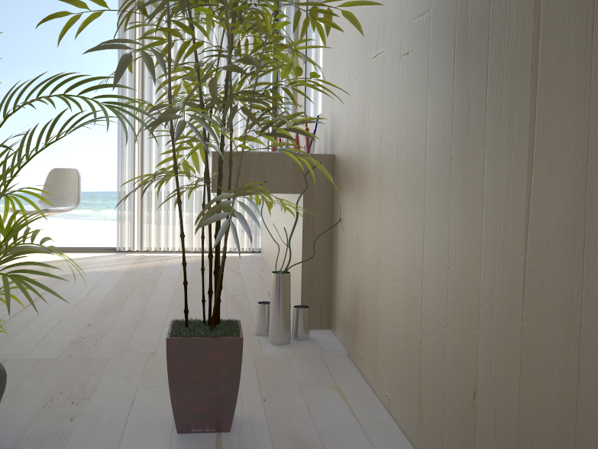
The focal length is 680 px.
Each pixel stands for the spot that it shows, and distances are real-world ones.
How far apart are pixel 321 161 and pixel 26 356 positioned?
1.41 m

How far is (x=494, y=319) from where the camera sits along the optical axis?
50.4 inches

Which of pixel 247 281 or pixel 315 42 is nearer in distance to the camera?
pixel 315 42

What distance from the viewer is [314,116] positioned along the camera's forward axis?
11.6 ft

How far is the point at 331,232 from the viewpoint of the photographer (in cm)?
297

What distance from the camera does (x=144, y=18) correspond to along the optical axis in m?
5.17

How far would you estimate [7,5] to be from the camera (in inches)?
565

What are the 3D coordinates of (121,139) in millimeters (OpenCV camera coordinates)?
(-1390, -663, 5256)

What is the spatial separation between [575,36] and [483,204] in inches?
16.3

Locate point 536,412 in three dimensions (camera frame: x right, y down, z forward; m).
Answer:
(0.39, 0.31, 1.12)

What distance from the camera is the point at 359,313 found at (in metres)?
2.43

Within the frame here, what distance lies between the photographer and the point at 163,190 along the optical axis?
532 centimetres

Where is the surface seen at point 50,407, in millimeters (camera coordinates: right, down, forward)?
(-727, 534, 1993)

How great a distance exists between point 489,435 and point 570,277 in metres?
0.44

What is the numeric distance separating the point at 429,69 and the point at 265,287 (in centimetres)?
251

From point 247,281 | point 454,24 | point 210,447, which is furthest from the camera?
point 247,281

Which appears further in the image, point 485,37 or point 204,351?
point 204,351

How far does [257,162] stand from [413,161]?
1.22 metres

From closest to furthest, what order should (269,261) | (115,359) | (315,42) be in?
(115,359)
(315,42)
(269,261)

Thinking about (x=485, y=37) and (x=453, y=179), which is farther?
(x=453, y=179)

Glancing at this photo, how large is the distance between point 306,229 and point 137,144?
2.76m

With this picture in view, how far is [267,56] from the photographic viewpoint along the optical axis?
1896 mm

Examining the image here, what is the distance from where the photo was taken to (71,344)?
105 inches
